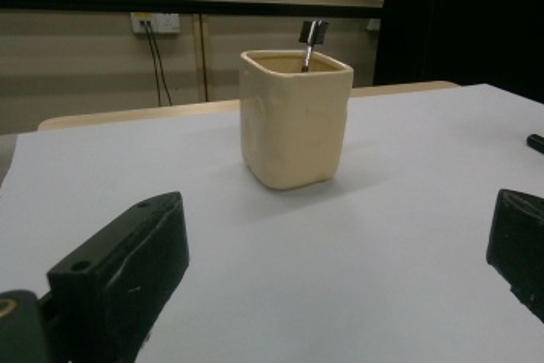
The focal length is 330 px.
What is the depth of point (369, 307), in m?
0.21
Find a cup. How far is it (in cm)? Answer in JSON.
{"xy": [293, 116], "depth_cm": 26.3}
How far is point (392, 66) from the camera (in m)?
1.50
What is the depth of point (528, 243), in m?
0.08
